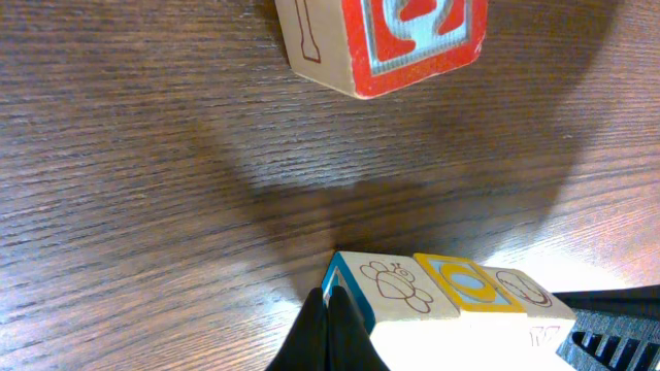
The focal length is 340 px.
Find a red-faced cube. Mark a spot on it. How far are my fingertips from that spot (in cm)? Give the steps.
Where the fingertips would meet: at (327, 304), depth ~ 9.5 cm
Red-faced cube: at (367, 45), depth ~ 5.5 cm
Ahead = object depth - fingertip depth = 5.5 - 9.5 = -4.0 cm
Right of the fingertips ~ 0.7 cm
Down from the fingertips ~ -5.7 cm
Distance = sqrt(ahead**2 + right**2 + down**2) = sqrt((-4.0)**2 + 0.7**2 + (-5.7)**2) = 7.0 cm
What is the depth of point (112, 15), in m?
0.063
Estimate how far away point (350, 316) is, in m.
0.074
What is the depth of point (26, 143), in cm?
6.5
